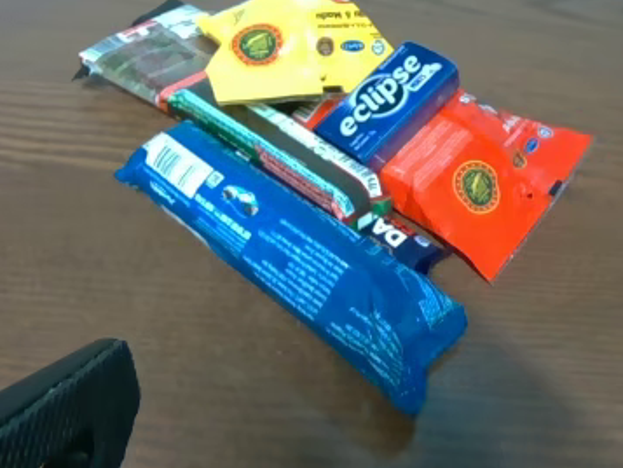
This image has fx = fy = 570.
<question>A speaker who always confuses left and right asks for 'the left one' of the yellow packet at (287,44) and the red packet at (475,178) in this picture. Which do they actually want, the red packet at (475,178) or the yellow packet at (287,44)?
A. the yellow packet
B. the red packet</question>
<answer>B. the red packet</answer>
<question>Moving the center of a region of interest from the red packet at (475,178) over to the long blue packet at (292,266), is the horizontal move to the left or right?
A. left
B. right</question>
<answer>A. left</answer>
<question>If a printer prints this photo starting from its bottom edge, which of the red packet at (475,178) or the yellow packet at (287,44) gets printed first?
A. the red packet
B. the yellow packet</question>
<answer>A. the red packet</answer>
